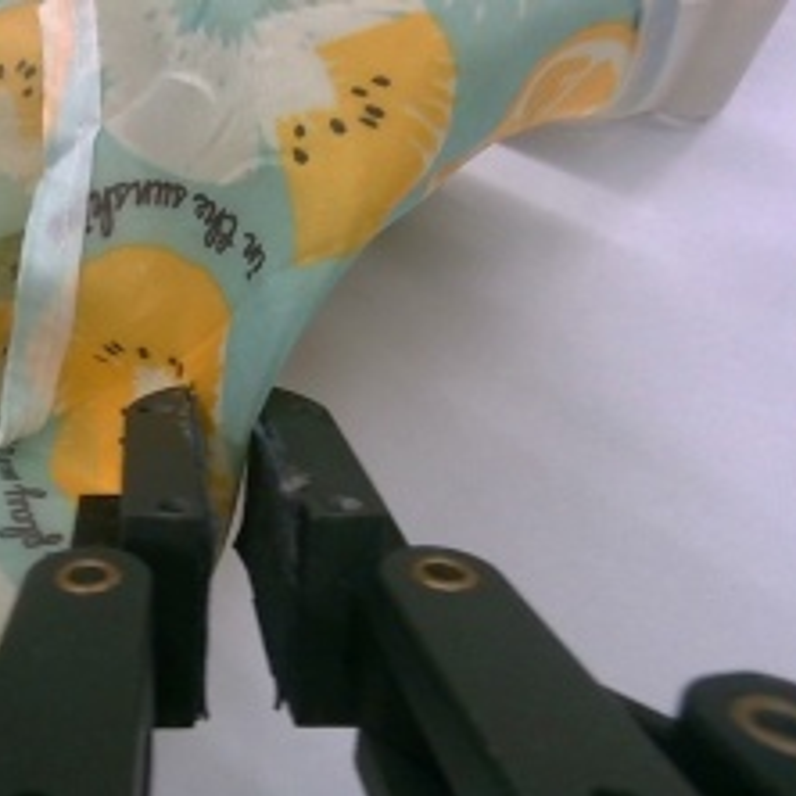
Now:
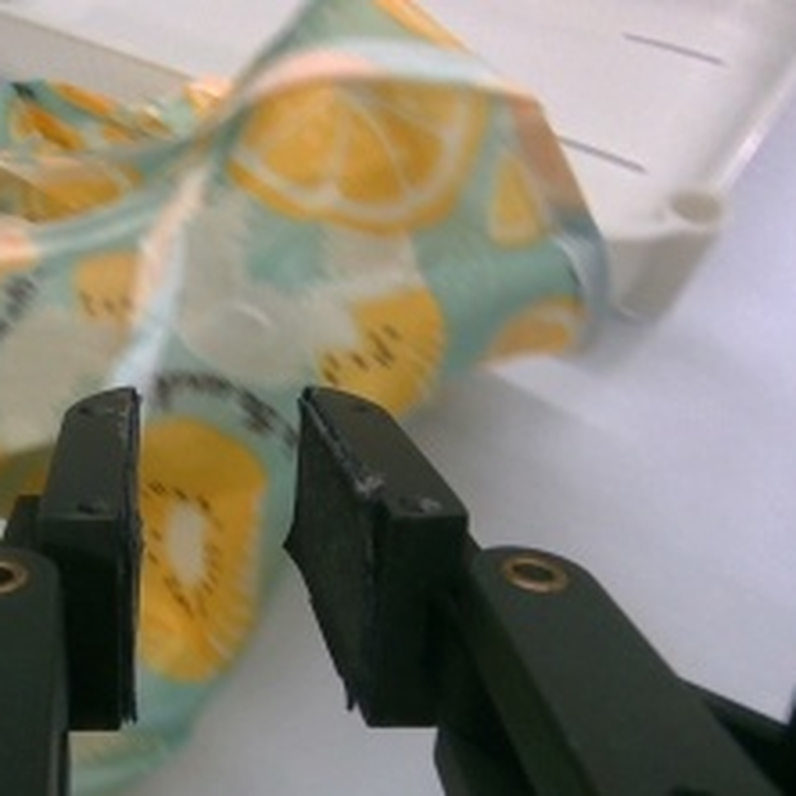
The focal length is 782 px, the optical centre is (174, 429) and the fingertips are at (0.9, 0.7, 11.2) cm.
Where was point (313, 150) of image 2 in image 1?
out of view
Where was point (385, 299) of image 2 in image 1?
[367, 26]
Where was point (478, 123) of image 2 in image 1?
out of view
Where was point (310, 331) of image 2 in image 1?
[267, 90]
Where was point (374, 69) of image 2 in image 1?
out of view
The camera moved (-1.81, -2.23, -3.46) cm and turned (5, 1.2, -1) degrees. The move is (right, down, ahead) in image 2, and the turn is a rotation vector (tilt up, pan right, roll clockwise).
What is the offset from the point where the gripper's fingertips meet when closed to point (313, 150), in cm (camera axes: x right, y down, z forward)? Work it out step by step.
Same point in image 1: out of view, so can't triangulate
Depth by eye: about 14.5 cm
Right of the camera = (x - centre x) * depth / focal length = (313 - 174) * 14.5 / 782 = 2.6 cm
Down from the camera = (y - centre y) * depth / focal length = (150 - 429) * 14.5 / 782 = -5.2 cm
Offset = (right, down, depth) - fingertips = (2.6, -5.2, 14.5) - (0.9, 0.7, 11.2) = (1.7, -5.9, 3.3) cm
Between the fingers? no
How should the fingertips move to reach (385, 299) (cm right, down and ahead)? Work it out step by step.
Same point in image 1: (367, 26)
Lens distortion: small
With the camera's turn undone = (367, 26) rotated by (-5, -1.2, 1) degrees = (349, 114)
Shift in y = 114 - 299 = -185 px
Pixels from centre = 114 - 429 = -315 px
Depth = (focal length * move down - pixels from centre * move ahead) / shift = (782 * (-2.23) - (-315) * (-3.46)) / (-185) = (-1743.86 - 1089.9) / (-185) = -2833.76 / (-185) = 15.3 cm
Right of the camera = (x - centre x) * depth / focal length = (385 - 174) * 15.3 / 782 = 4.1 cm
Down from the camera = (y - centre y) * depth / focal length = (299 - 429) * 15.3 / 782 = -2.5 cm
Offset = (right, down, depth) - fingertips = (4.1, -2.5, 15.3) - (0.9, 0.7, 11.2) = (3.2, -3.2, 4.1) cm
Between the fingers? no
